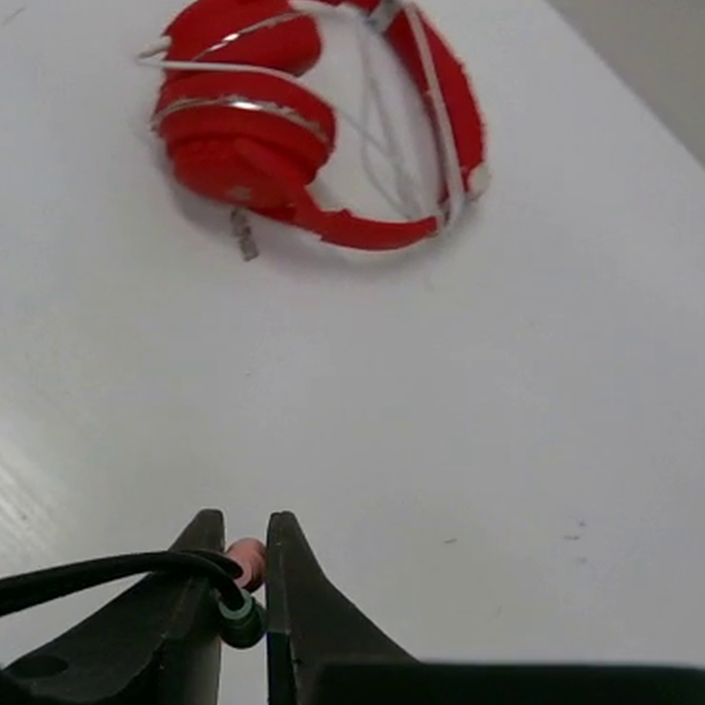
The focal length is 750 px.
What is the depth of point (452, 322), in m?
0.447
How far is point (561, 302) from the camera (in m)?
0.475
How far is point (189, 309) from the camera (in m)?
0.400
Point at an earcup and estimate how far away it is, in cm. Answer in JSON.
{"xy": [206, 113], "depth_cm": 35.5}
